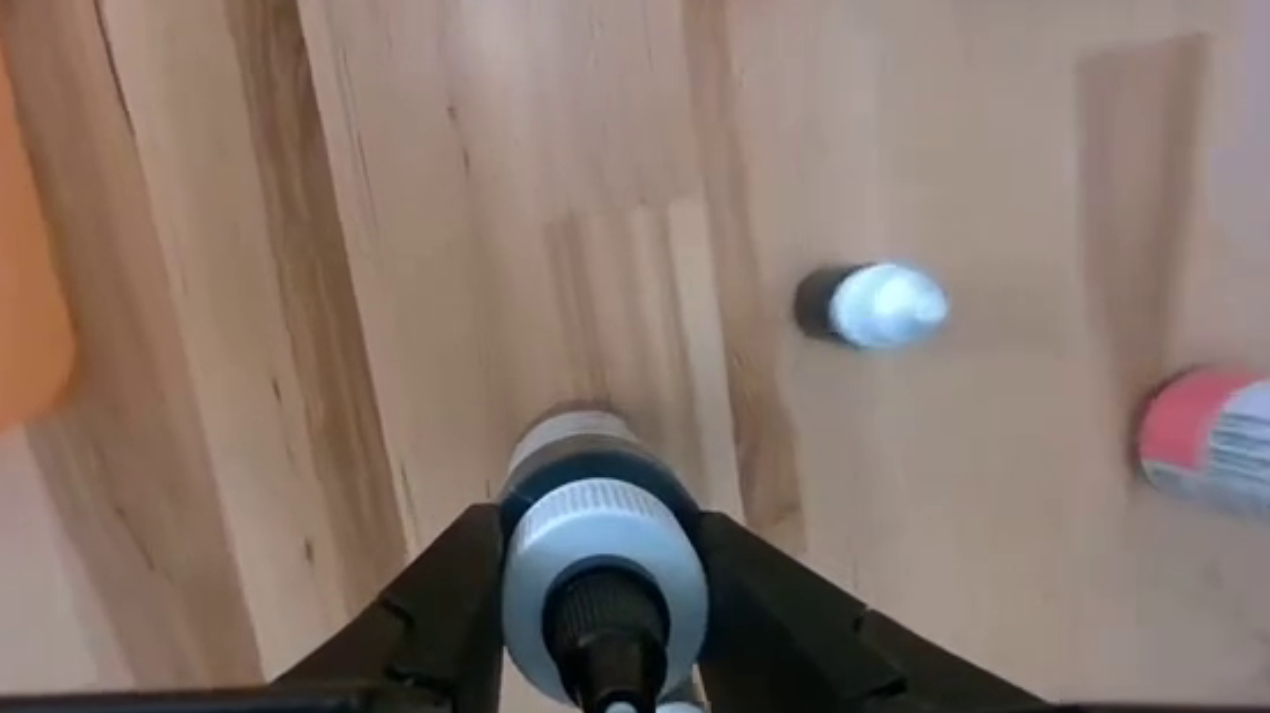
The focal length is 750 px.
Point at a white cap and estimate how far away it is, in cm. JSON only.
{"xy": [892, 308], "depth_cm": 15.0}
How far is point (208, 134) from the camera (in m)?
0.182
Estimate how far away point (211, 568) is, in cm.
20.1
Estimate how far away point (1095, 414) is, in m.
0.201
